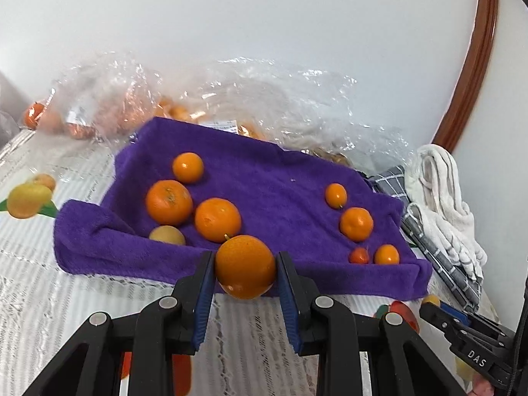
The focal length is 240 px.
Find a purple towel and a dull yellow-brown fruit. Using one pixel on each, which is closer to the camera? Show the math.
Purple towel: pixel (272, 185), depth ≈ 30.4 cm
Dull yellow-brown fruit: pixel (167, 235), depth ≈ 16.2 cm
Depths: 16.2 < 30.4
Closer: dull yellow-brown fruit
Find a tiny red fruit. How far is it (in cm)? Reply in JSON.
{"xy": [359, 256], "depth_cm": 22.6}
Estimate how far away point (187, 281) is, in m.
0.089
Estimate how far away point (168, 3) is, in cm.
27.1
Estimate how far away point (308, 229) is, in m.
0.258
